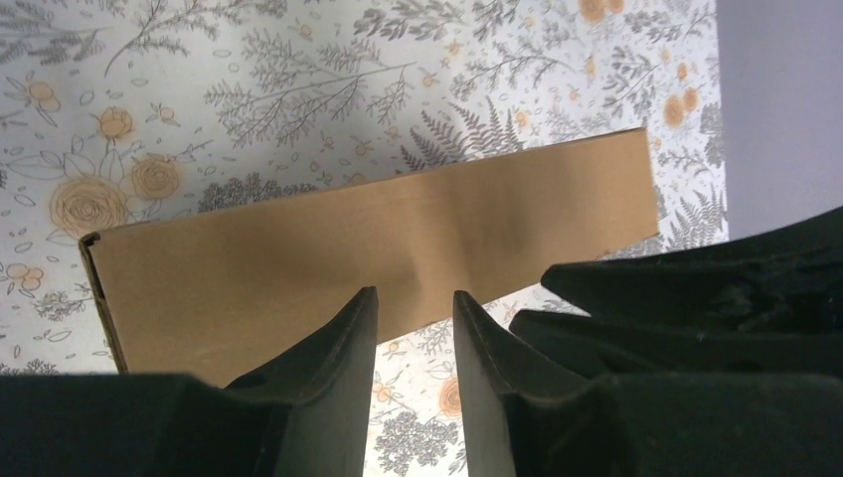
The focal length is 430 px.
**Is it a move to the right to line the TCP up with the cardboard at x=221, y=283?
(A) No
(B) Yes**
A

